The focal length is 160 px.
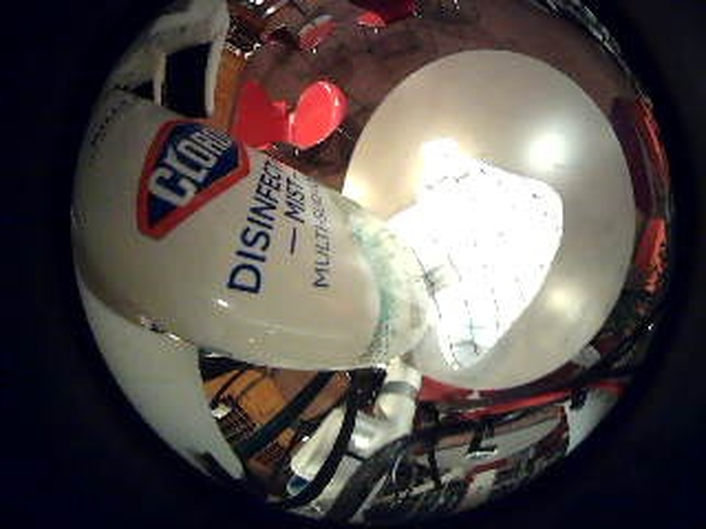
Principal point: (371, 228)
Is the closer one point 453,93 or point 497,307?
point 497,307

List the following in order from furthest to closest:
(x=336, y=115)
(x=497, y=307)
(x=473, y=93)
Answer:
(x=336, y=115), (x=473, y=93), (x=497, y=307)

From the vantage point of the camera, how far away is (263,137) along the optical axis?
750 millimetres

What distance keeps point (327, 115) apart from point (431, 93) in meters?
0.69

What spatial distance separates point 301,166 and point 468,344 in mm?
1702

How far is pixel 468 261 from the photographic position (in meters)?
0.28

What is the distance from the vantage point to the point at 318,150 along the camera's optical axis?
142.6 centimetres

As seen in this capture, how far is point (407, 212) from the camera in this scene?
32.9 cm

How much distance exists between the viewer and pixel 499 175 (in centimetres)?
25.8

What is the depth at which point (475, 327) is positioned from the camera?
27.8 centimetres

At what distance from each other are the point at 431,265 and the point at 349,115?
1.38 m

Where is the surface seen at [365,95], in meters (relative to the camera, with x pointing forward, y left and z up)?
(1.180, 0.079, 1.043)

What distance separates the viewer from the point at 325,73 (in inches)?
50.89

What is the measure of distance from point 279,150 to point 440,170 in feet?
5.67

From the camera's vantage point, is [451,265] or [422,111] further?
[422,111]

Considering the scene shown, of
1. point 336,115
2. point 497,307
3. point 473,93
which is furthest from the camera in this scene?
point 336,115

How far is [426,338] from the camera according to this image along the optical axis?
13.10 inches

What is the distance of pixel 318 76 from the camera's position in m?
1.32

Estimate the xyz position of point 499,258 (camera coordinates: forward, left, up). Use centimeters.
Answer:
(26.3, -23.8, -7.3)

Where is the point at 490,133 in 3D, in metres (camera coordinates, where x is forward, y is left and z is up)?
(0.285, -0.253, 0.189)

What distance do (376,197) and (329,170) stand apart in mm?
1176

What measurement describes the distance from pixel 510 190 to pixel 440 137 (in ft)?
0.60

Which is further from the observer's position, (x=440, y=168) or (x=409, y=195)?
(x=409, y=195)
